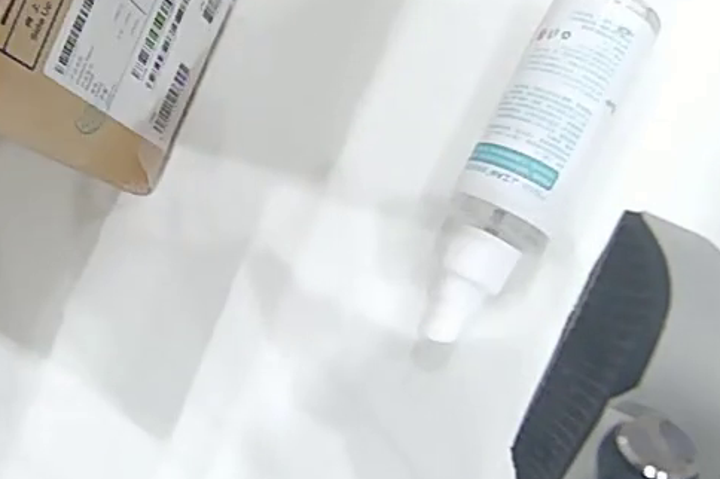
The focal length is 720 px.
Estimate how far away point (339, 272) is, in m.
0.310
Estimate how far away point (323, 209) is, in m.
0.317
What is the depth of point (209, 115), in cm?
34.6
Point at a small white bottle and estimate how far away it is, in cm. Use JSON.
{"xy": [577, 69], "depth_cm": 25.3}
